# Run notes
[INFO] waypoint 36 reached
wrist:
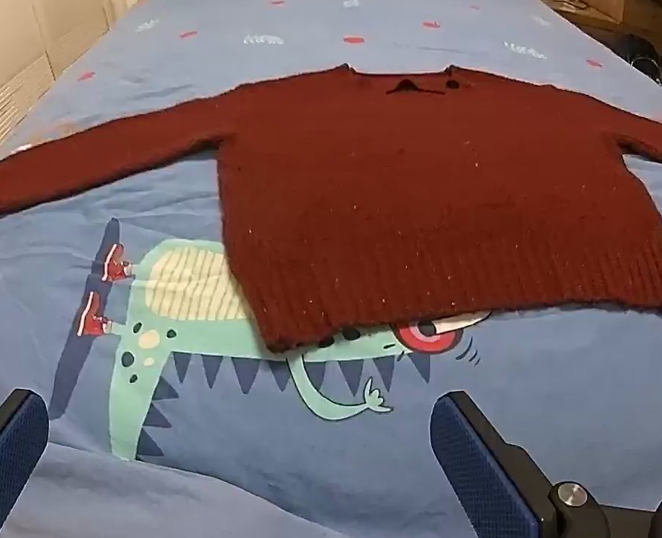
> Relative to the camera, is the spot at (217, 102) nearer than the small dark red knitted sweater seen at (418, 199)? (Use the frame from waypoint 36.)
no
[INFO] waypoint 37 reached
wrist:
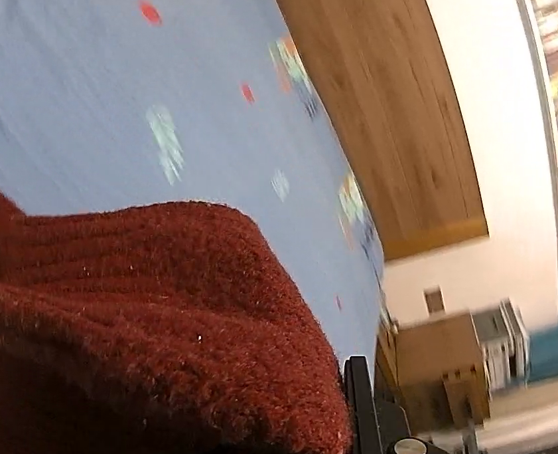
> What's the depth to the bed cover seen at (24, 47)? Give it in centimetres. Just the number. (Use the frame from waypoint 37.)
30.1
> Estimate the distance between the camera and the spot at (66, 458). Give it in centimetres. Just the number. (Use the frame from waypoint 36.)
25.4
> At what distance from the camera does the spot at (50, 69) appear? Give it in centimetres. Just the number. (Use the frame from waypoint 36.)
117.4
